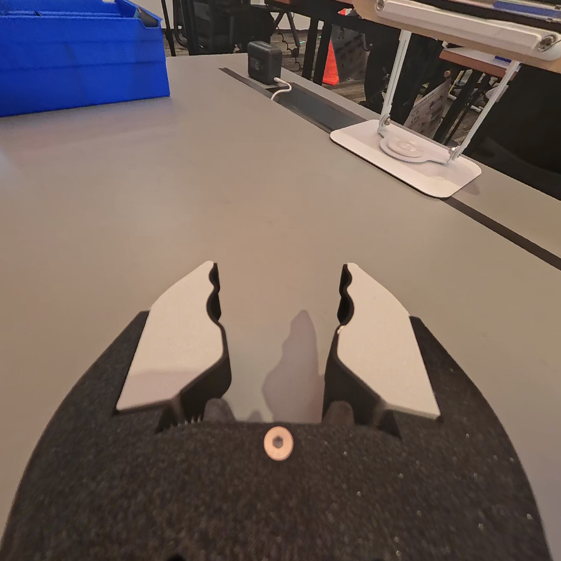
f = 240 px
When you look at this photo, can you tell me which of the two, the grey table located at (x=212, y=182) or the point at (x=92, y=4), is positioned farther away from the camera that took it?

point at (x=92, y=4)

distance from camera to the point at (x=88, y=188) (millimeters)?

273

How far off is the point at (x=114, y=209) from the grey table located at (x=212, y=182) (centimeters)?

12

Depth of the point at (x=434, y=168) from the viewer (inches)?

15

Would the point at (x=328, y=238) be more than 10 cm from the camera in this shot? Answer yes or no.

Yes

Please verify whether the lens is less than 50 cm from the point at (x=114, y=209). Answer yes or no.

Yes

